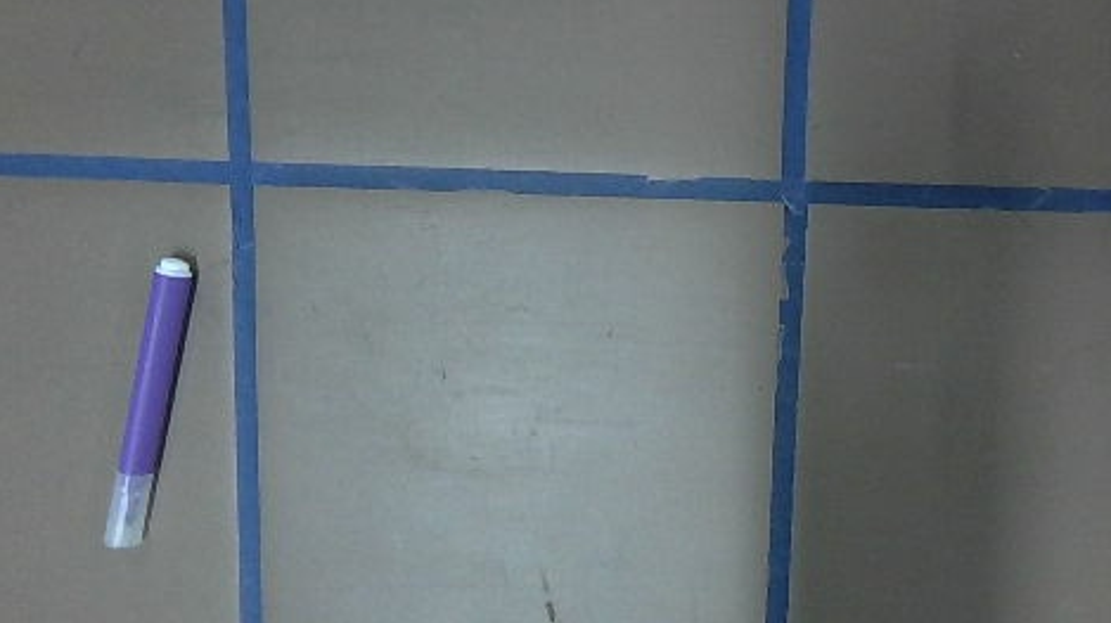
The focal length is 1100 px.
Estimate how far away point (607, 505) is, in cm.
49.3
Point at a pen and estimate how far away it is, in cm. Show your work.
Pixel: (167, 316)
Edges: (122, 545), (178, 259)
Size in pixels = √((178 − 122)² + (545 − 259)²) = 291 px
Real size ≈ 13.3 cm
Depth = focal length × real size / size in pixels = 1100 × 13.3 / 291 = 50.3 cm
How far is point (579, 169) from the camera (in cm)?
47.2
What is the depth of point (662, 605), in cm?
49.9
